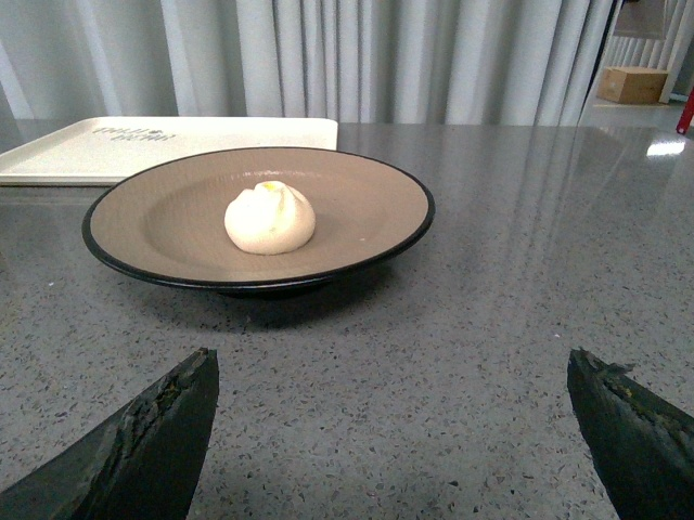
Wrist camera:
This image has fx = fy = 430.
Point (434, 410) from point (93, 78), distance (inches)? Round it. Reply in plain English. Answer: A string stretched from point (434, 410) to point (93, 78) would measure 31in.
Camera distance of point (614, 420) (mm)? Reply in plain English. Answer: Relative to the camera, point (614, 420) sits at a depth of 84mm.
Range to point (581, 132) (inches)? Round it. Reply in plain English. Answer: The range from the camera to point (581, 132) is 25in.
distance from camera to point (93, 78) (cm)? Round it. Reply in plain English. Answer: From where the picture was taken, point (93, 78) is about 70cm away.
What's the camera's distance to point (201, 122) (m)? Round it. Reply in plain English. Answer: The camera is separated from point (201, 122) by 0.66m.
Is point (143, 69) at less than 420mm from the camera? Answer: No.
